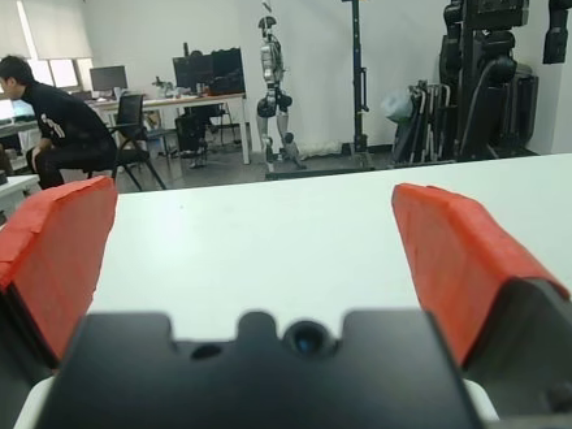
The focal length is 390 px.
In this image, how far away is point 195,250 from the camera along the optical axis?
442 millimetres

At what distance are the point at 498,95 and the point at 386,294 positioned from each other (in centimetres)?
156.8

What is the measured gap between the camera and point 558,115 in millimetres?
2271

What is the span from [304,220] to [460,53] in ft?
5.112

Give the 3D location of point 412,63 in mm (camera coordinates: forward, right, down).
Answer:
(3032, 939, -1127)

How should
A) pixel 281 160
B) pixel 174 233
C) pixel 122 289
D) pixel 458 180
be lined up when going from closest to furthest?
pixel 122 289
pixel 174 233
pixel 458 180
pixel 281 160

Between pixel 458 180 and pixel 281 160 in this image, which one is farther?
pixel 281 160

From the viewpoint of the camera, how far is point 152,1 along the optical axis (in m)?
4.019

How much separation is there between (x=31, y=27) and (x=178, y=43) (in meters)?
1.401

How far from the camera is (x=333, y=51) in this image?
10.235 ft

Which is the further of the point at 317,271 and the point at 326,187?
the point at 326,187

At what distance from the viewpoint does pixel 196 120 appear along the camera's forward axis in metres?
3.741

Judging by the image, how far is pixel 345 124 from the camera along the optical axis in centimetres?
331.8

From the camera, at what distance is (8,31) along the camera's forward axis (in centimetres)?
339.6

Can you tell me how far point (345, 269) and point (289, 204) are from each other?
209 mm

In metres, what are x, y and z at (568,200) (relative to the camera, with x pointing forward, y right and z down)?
(0.486, 0.332, -0.016)

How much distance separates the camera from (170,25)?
159.91 inches

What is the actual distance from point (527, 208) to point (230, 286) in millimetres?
355

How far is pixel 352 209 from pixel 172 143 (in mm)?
3568

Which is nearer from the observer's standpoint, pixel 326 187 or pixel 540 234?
pixel 540 234

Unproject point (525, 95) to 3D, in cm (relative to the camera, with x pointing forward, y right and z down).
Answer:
(231.3, 133.8, -66.4)

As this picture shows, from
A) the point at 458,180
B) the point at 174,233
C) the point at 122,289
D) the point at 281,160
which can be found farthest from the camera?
the point at 281,160

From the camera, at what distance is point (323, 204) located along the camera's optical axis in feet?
1.813
